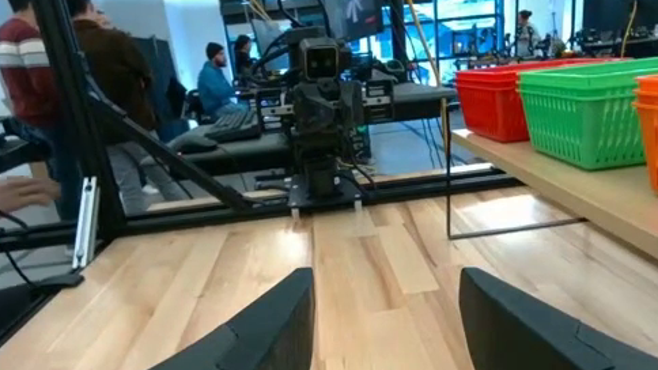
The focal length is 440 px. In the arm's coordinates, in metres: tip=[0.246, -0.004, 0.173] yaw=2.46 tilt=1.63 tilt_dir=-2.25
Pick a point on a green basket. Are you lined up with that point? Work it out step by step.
Green basket: pixel (577, 97)
Spot straight below the gripper: below the image
Error right in the image ≈ 0.153 m
Error up in the image ≈ 0.226 m
Image right, in the arm's axes = (cos(yaw), sin(yaw)) = (cos(2.46), sin(2.46)) = (-0.777, 0.630)
Image up, in the arm's axes = (-sin(yaw), cos(yaw)) = (-0.630, -0.777)
Move = error right × image right + error up × image up = 0.153 × (-0.777, 0.630) + 0.226 × (-0.630, -0.777) = (-0.261, -0.079) m
Goal = tip + move = (0.246, -0.004) + (-0.261, -0.079) = (-0.015, -0.083) m
Length of the move = √((-0.261)² + (-0.079)²) = 0.273 m
Lined up (within 0.02 m)? 0.273 ≥ 0.02, so no
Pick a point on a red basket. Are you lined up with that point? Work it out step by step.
Red basket: pixel (488, 97)
Spot straight below the gripper: below the image
Error right in the image ≈ 0.126 m
Error up in the image ≈ 0.354 m
Image right, in the arm's axes = (cos(yaw), sin(yaw)) = (cos(2.46), sin(2.46)) = (-0.777, 0.630)
Image up, in the arm's axes = (-sin(yaw), cos(yaw)) = (-0.630, -0.777)
Move = error right × image right + error up × image up = 0.126 × (-0.777, 0.630) + 0.354 × (-0.630, -0.777) = (-0.321, -0.196) m
Goal = tip + move = (0.246, -0.004) + (-0.321, -0.196) = (-0.075, -0.200) m
Length of the move = √((-0.321)² + (-0.196)²) = 0.376 m
Lined up (within 0.02 m)? 0.376 ≥ 0.02, so no
